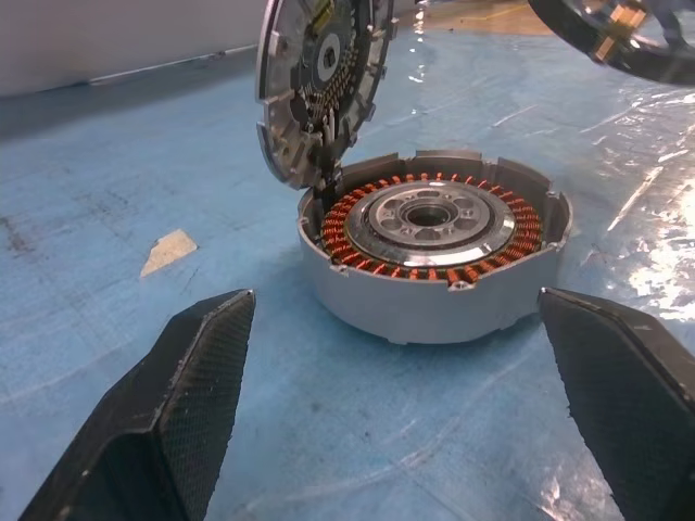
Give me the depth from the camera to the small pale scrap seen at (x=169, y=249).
20.3 cm.
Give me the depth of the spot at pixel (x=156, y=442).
5.8 cm.
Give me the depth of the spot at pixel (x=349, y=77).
16.6 cm.
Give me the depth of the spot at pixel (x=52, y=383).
14.0 cm.
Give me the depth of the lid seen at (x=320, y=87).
15.0 cm.
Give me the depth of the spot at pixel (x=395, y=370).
13.6 cm.
